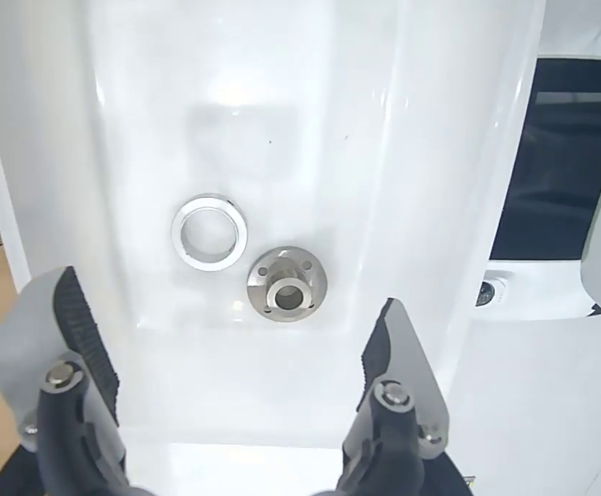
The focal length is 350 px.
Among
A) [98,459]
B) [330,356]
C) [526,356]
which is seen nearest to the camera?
[98,459]

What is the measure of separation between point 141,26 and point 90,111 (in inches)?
2.15

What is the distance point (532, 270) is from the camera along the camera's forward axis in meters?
0.653

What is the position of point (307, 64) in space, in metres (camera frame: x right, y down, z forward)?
(0.003, -0.102, 0.210)

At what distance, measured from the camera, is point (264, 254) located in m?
0.240

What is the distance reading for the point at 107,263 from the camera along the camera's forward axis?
0.225 meters

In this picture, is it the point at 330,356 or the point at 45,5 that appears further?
the point at 330,356

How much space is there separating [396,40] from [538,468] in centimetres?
174.4

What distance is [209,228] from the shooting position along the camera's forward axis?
0.230 metres

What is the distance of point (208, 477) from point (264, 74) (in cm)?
34.8

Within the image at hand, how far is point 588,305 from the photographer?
0.740m

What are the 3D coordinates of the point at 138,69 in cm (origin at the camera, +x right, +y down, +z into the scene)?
(-9.1, -10.3, 19.4)

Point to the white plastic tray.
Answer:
[284, 51]

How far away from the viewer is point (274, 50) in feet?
0.672

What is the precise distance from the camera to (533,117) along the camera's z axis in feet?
1.925

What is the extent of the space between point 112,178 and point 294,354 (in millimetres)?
186

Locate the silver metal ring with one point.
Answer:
(210,232)

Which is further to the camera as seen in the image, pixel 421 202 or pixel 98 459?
pixel 421 202

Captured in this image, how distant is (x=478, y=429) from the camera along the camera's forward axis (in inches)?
49.02
